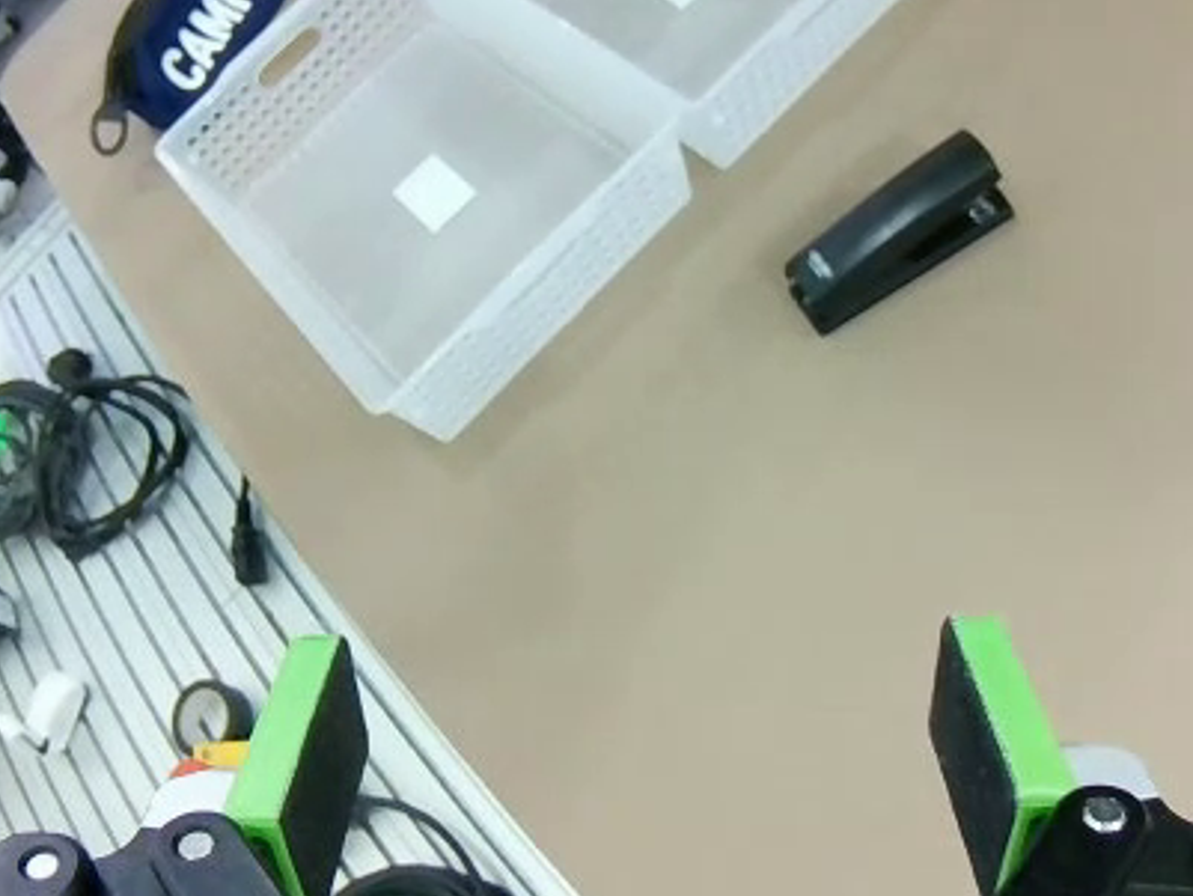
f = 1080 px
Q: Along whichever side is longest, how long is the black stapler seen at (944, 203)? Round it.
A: 0.11 m
